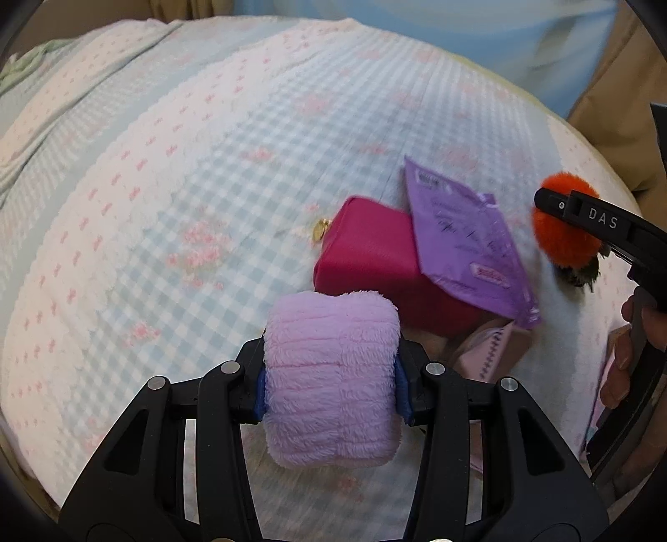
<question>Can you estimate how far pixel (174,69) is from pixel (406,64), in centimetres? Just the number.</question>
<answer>41.4</answer>
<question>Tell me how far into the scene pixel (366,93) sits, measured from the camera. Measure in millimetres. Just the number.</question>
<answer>269</answer>
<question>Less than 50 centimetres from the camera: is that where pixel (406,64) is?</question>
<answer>yes</answer>
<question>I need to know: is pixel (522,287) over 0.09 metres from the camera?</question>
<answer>yes</answer>
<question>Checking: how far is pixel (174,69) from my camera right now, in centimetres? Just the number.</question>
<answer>30.3</answer>
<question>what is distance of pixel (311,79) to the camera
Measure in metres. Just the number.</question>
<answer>0.276</answer>
